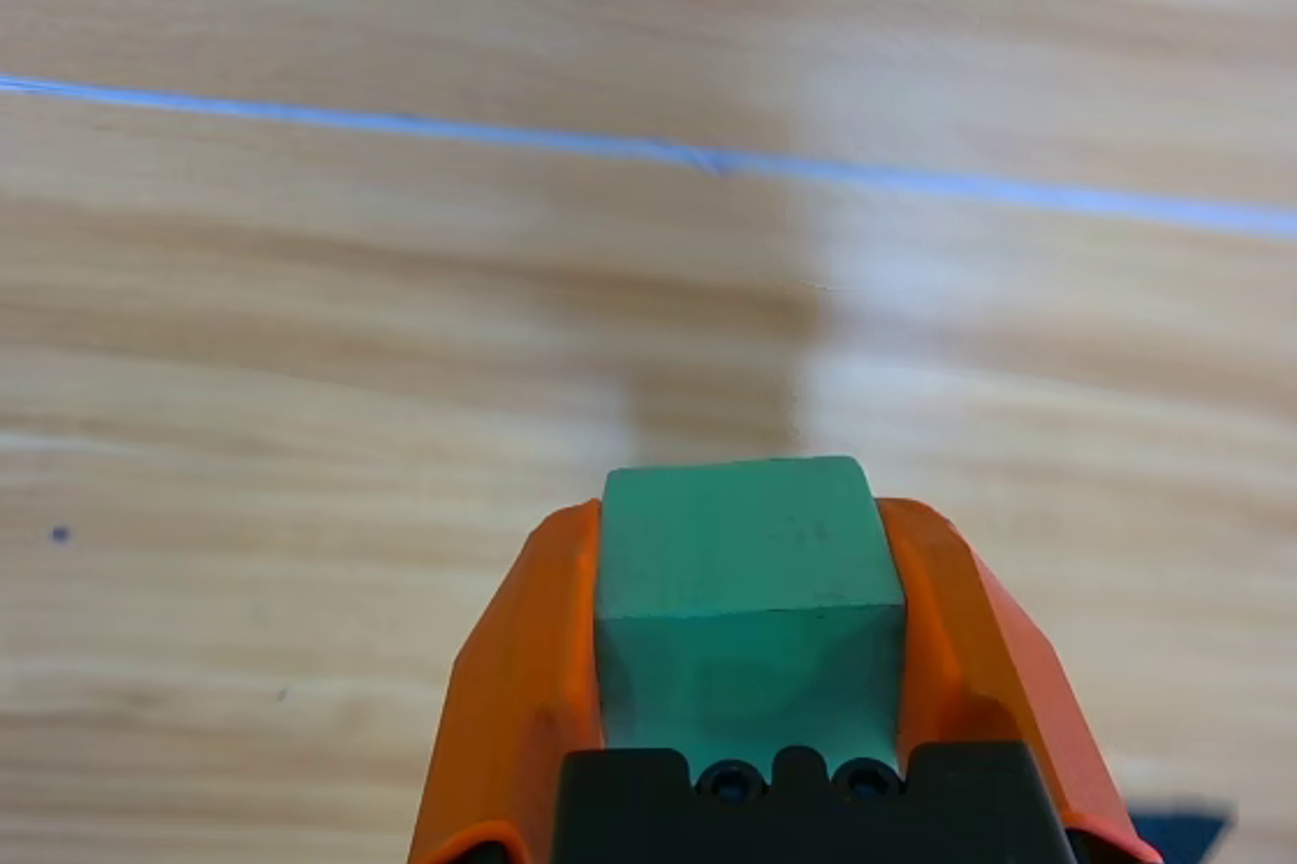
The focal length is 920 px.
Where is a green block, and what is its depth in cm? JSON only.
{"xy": [746, 582], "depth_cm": 12.1}
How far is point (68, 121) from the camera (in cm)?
14.8
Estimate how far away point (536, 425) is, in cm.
18.0
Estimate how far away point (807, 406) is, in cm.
17.9
